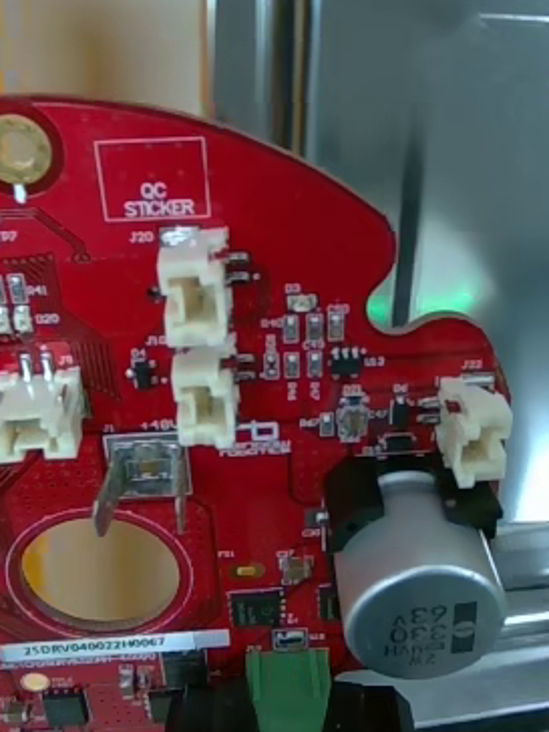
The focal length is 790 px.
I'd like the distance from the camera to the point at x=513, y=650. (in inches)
Approximately 9.9 inches.
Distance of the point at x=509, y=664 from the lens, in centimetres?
I'd say 24.8 centimetres.
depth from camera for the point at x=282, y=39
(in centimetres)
It's roughly 16.4 centimetres from the lens.
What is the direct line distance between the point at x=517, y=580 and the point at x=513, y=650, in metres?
About 0.022 metres, straight-line.
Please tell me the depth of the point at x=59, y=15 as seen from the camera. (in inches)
Approximately 6.6 inches.
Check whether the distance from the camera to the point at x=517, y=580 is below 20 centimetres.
No.
